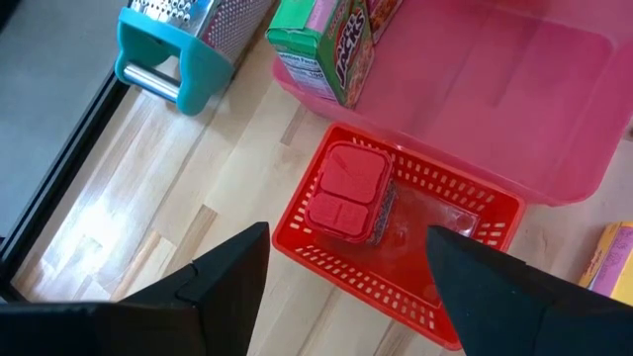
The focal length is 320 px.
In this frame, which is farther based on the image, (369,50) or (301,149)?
(301,149)

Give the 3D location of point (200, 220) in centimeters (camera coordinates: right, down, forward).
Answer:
(-12.5, 4.1, 33.7)

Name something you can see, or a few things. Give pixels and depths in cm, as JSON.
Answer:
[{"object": "red-lidded container", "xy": [344, 191], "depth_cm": 21.7}, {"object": "green box", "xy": [331, 49], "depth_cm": 22.8}, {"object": "red slotted basket", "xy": [396, 236], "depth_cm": 28.1}, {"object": "translucent pink tray", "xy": [495, 89], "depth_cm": 29.0}]

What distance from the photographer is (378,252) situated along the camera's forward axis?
0.282 metres

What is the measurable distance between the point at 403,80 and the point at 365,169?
0.143 m

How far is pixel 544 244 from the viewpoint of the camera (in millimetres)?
253

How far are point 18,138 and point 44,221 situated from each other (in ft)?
5.903

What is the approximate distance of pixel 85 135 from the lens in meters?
0.393

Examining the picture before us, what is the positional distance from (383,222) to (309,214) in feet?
0.238

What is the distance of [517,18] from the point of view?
299 millimetres

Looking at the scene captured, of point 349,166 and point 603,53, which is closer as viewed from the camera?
point 349,166

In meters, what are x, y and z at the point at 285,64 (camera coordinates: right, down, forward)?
(-0.026, -0.089, 0.244)

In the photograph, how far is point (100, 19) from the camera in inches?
66.90

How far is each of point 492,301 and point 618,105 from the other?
8.97 inches

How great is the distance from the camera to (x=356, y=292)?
0.227 metres

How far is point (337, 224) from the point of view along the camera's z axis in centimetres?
21.3

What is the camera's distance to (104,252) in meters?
0.358

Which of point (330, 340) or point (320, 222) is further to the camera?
point (330, 340)
